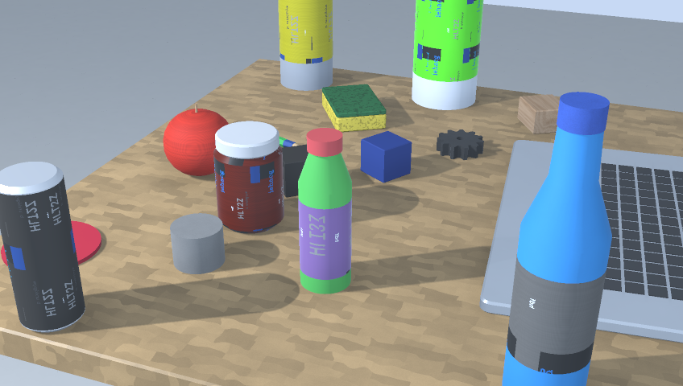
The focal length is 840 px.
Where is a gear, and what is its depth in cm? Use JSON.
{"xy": [460, 144], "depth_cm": 98.9}
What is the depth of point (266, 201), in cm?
81.6
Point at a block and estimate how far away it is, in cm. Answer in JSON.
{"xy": [539, 112], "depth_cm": 104.3}
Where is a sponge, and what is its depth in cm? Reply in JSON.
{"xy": [353, 108], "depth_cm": 106.3}
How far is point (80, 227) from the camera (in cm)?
83.4
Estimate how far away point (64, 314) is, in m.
0.684
